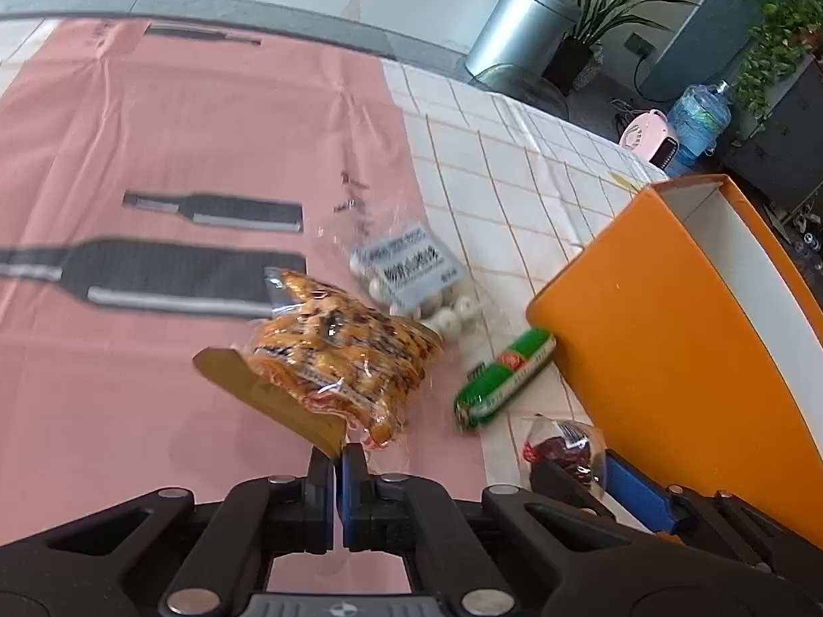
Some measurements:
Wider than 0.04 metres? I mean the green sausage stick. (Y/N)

N

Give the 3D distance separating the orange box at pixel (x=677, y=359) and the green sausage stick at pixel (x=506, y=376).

It's about 0.092 metres.

